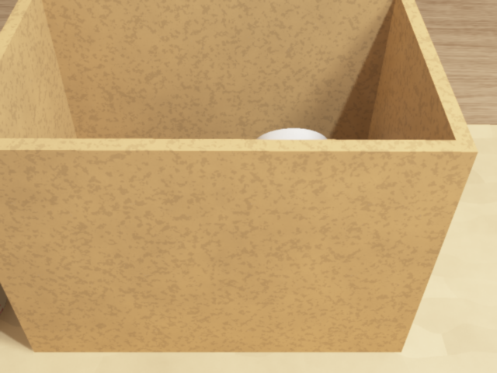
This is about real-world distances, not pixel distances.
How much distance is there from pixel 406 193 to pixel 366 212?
2.7 cm

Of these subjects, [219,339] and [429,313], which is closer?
[219,339]

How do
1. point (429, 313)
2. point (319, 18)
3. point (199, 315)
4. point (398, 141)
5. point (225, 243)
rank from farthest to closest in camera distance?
1. point (429, 313)
2. point (319, 18)
3. point (199, 315)
4. point (225, 243)
5. point (398, 141)

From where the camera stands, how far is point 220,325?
0.45 meters

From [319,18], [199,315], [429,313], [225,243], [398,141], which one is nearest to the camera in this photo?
[398,141]

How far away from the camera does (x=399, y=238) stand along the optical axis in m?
0.38

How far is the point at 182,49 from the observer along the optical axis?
50.0 centimetres

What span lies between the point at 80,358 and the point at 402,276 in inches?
10.37

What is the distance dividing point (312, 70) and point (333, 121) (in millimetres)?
62

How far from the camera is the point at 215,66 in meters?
0.51

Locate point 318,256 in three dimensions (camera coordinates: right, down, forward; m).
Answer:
(0.047, 0.047, 0.395)

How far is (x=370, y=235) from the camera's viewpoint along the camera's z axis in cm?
37.9

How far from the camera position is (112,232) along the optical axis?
37.6 centimetres

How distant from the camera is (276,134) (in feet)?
1.64

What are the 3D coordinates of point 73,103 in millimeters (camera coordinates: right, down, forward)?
(-160, -76, 540)

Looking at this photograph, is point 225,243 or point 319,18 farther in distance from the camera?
point 319,18

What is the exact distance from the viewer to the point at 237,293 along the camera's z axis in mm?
424

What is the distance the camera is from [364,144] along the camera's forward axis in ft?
1.09

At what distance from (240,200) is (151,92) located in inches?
8.47

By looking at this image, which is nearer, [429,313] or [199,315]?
[199,315]

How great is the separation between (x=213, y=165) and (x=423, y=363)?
26.5 centimetres

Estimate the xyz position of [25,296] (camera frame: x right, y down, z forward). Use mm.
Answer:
(-161, 79, 425)

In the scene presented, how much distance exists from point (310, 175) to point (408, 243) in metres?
0.09
